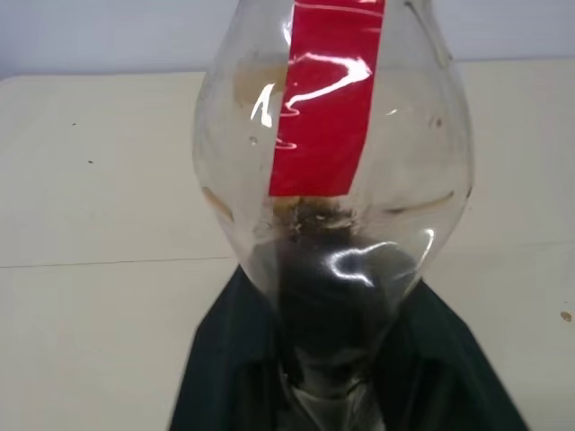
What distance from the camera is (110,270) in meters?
0.179

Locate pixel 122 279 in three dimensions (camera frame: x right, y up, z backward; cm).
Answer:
(-8.0, -3.1, -17.4)

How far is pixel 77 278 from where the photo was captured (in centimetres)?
17.5

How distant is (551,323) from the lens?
5.80 inches

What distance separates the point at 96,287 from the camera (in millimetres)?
170

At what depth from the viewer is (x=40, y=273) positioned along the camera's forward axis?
0.180m

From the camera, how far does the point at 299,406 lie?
7.2 cm

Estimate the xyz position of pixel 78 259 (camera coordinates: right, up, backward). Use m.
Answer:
(-0.110, -0.022, -0.187)

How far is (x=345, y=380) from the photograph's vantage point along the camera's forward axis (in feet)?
0.233

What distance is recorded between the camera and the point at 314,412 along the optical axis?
0.073 metres

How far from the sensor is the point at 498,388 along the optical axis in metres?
0.061

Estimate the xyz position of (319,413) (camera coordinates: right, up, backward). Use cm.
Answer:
(0.7, -4.1, -7.3)
